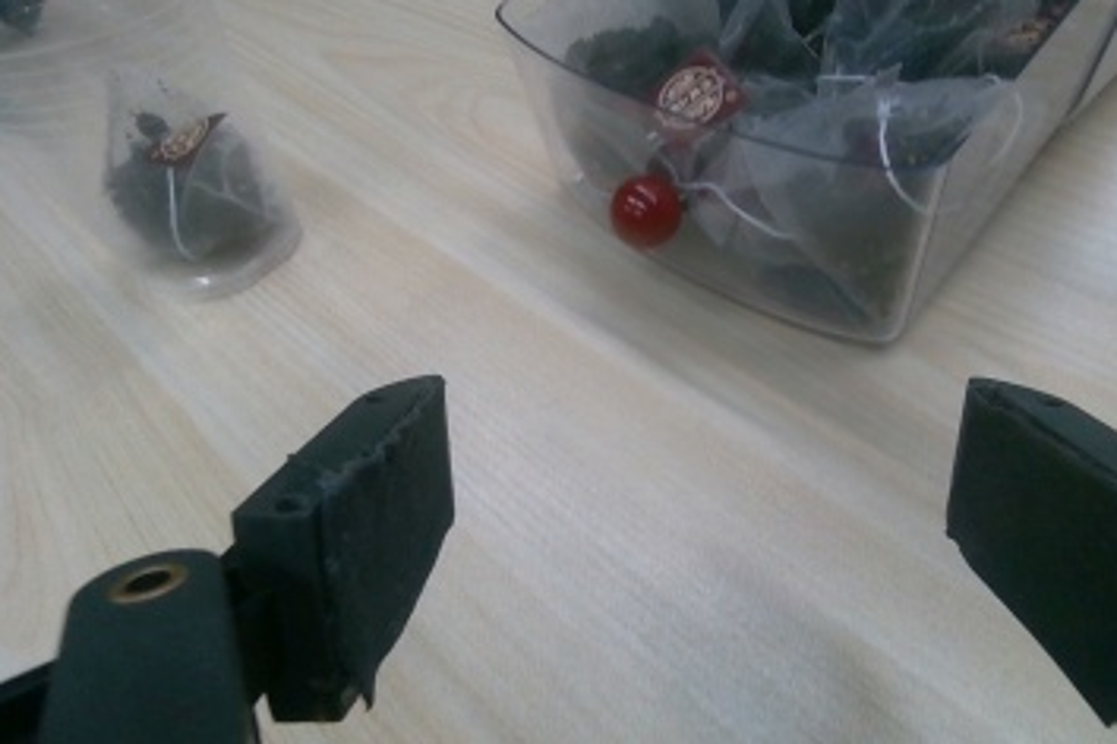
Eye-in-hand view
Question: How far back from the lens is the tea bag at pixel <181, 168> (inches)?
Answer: 7.1 in.

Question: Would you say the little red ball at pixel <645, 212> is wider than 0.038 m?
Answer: Nope.

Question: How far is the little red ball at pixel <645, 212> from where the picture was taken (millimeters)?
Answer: 160 mm.

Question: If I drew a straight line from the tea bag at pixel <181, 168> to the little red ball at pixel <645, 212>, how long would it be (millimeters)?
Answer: 126 mm.

